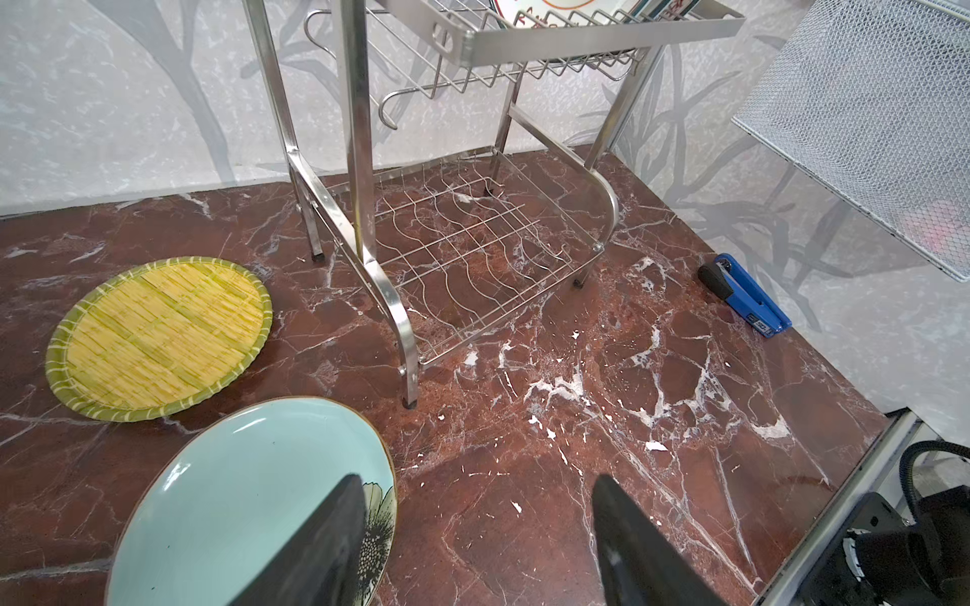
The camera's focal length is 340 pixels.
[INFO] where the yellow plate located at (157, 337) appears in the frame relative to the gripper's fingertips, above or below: Above
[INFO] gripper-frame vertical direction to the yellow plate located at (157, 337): Down
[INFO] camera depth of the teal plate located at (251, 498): 300 millimetres
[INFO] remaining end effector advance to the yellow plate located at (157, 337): 245 millimetres
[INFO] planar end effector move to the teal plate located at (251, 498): 203 millimetres left, 192 millimetres down
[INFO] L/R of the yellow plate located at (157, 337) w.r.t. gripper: Left
